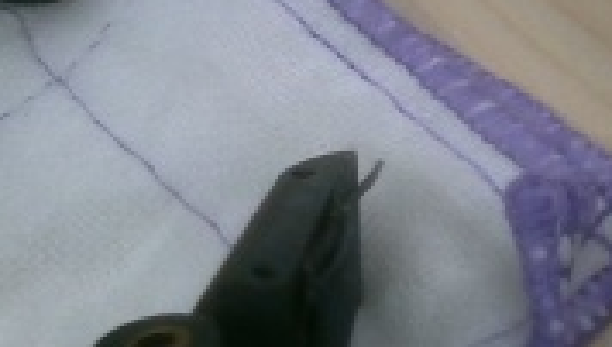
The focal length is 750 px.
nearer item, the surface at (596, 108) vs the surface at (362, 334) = the surface at (362, 334)
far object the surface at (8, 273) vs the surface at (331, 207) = the surface at (8, 273)
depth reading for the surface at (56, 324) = 10.2 centimeters
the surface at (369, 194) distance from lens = 9.7 centimeters
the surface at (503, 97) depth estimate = 9.9 centimeters
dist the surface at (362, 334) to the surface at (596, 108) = 5.6 centimeters
